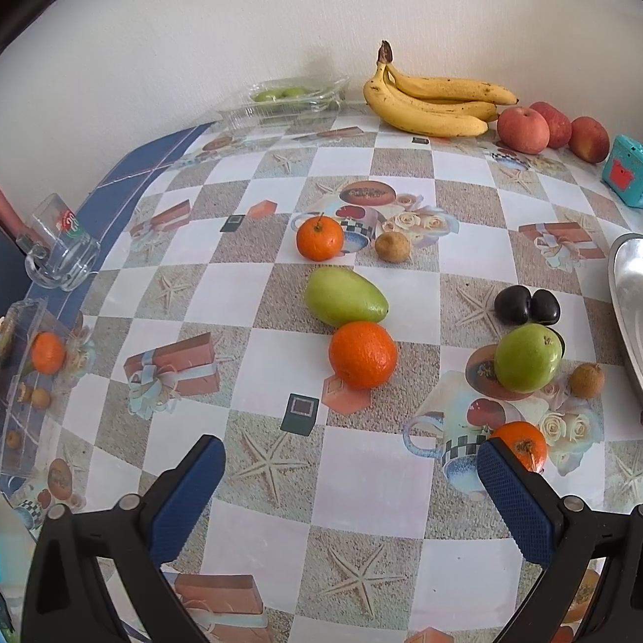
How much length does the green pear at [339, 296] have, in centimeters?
5.1
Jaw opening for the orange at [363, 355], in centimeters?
3.9
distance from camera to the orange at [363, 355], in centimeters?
16.2
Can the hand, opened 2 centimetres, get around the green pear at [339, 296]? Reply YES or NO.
NO
